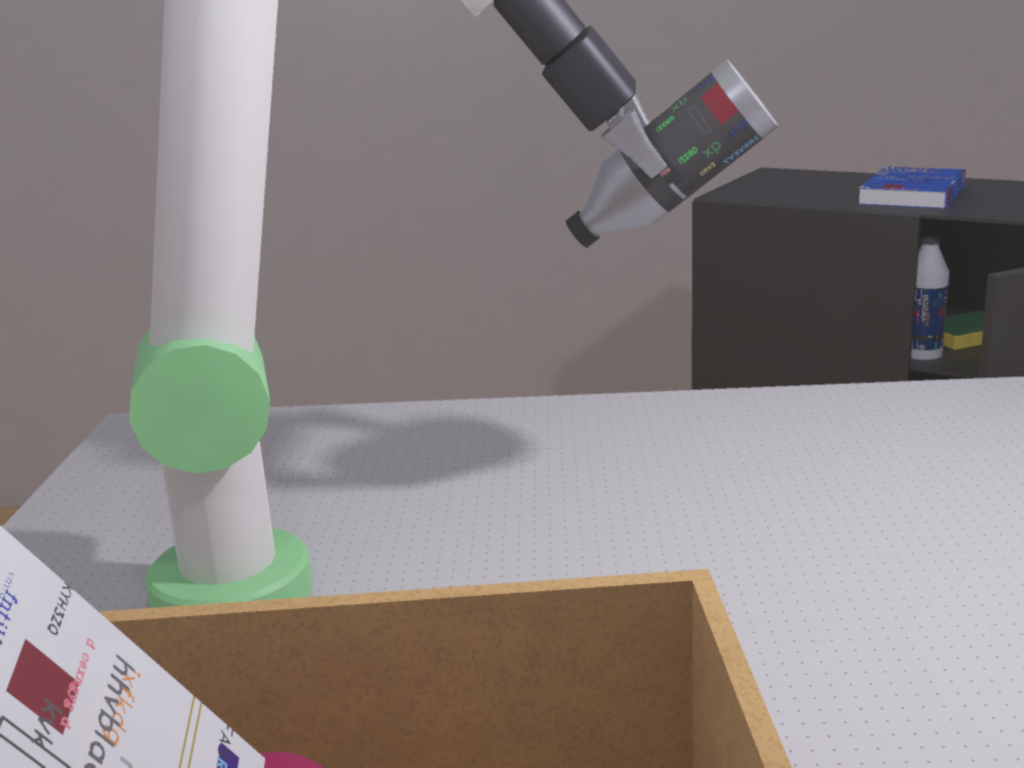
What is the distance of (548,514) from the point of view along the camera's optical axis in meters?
1.102

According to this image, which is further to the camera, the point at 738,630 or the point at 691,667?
the point at 738,630

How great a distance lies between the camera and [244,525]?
3.061 feet

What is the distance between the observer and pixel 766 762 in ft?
1.635

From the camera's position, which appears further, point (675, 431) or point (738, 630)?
point (675, 431)

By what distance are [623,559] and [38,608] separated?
0.620 m

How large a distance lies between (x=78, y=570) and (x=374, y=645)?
50.8 centimetres

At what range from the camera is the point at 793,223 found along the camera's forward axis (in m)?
1.789

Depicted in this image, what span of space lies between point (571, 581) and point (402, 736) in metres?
0.137

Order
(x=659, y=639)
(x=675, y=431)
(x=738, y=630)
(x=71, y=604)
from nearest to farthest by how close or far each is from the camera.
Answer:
(x=71, y=604), (x=659, y=639), (x=738, y=630), (x=675, y=431)

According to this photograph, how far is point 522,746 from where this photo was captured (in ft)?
2.223

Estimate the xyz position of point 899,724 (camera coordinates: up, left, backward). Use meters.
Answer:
(-0.231, -0.263, -0.782)

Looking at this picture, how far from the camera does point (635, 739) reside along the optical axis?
2.231ft

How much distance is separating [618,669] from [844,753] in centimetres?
20.0

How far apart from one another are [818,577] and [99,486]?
738mm

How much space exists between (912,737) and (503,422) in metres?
0.650

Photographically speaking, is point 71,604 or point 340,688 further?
point 340,688

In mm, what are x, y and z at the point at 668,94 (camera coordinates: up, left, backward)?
(799, -432, -3180)

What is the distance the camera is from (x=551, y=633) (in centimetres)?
65.2

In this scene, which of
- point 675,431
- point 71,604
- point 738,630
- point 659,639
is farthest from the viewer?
point 675,431

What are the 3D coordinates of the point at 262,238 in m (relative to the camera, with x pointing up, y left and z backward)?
(0.388, 0.665, -3.073)

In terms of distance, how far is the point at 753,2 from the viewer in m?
3.145

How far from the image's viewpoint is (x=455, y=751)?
677 mm
